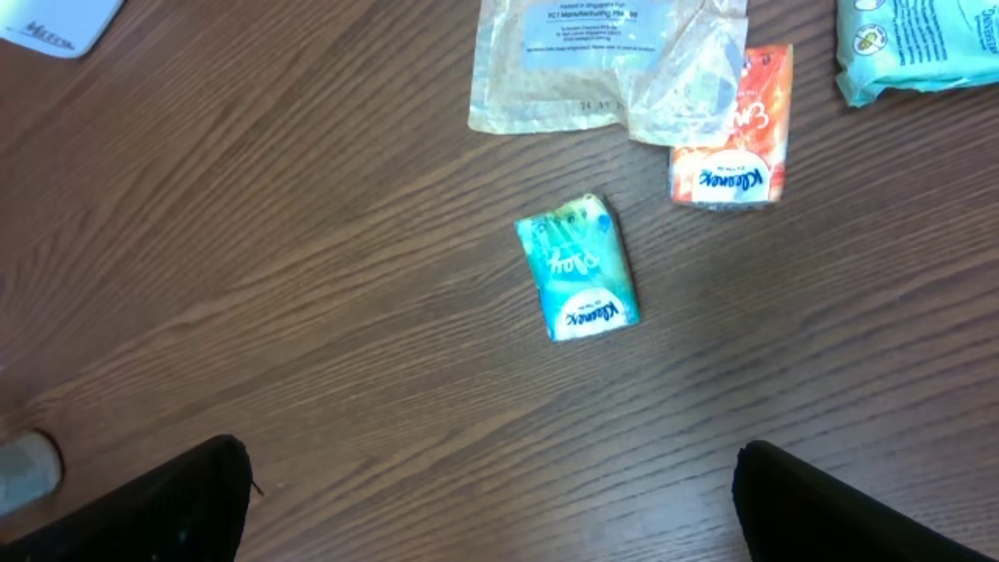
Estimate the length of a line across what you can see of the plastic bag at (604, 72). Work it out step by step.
Actual size ≈ 14.7 cm
Edge pixels: (473, 72), (739, 72)
Size in the image = 739 − 473 = 266 px
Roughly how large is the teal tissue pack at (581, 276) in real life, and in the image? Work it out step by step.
Actual size ≈ 7.2 cm
Edge pixels: (560, 208), (599, 334)
Size in the image = √((599 − 560)² + (334 − 208)²) = 132 px
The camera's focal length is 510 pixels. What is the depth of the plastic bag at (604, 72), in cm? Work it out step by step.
Distance = focal length × actual size ÷ size in the image = 510 × 14.7 ÷ 266 = 28.2 cm
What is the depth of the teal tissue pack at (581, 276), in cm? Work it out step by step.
Distance = focal length × actual size ÷ size in the image = 510 × 7.2 ÷ 132 = 27.8 cm
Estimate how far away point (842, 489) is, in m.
0.071
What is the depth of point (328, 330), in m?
0.370
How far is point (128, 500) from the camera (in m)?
0.067
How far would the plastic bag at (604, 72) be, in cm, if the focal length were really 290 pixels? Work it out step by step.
Distance = focal length × actual size ÷ size in the image = 290 × 14.7 ÷ 266 = 16.0 cm
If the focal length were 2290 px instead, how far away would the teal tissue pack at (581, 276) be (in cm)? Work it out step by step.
Distance = focal length × actual size ÷ size in the image = 2290 × 7.2 ÷ 132 = 124.9 cm
